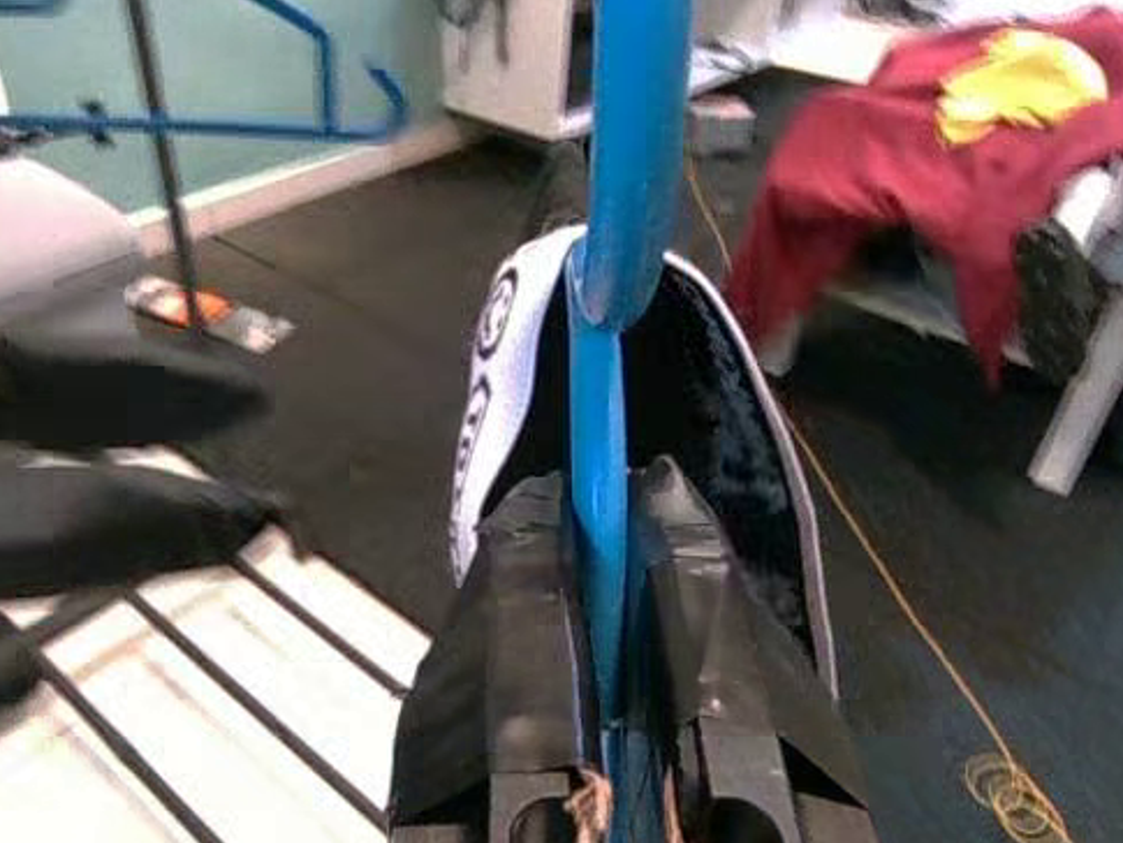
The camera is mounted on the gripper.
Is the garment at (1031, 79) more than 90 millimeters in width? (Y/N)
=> Y
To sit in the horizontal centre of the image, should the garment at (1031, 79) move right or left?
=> Left
